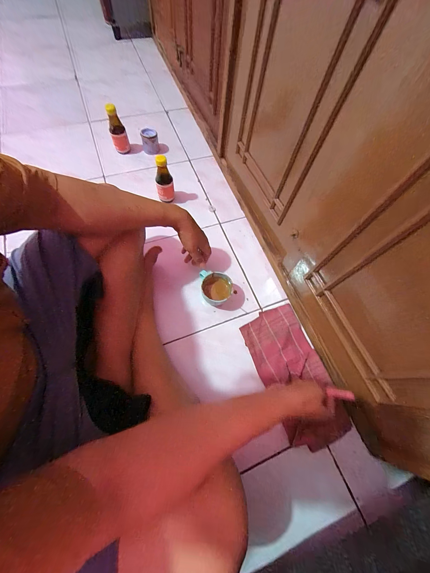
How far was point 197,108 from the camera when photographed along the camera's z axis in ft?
3.212

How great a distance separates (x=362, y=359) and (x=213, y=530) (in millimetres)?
368

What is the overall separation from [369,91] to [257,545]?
31.74 inches

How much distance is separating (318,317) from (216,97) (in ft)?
3.000

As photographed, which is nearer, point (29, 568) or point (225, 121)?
point (29, 568)

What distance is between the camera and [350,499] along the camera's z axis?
1.455 feet

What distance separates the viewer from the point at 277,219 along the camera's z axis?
59.9 cm

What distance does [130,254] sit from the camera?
0.477 meters

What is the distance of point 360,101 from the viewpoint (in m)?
0.356

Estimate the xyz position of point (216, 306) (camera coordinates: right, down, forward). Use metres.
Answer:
(0.005, 0.055, 0.592)

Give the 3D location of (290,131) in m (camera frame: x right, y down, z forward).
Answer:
(0.325, -0.667, 0.948)

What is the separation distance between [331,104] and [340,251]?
235 mm

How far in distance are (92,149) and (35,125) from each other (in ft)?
0.856

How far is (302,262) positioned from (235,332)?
0.259 metres

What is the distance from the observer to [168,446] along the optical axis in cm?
27.6

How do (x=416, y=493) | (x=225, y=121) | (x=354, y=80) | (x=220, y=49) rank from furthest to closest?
(x=225, y=121)
(x=220, y=49)
(x=416, y=493)
(x=354, y=80)

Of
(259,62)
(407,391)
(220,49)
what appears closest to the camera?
(407,391)

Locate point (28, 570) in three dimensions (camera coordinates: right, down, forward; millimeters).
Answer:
(-131, 199, 154)

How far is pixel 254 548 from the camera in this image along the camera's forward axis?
407 millimetres

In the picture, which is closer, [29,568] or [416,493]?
[29,568]

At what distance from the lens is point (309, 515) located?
0.436 metres

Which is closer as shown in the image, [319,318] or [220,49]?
[319,318]

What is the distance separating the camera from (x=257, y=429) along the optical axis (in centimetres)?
31.6
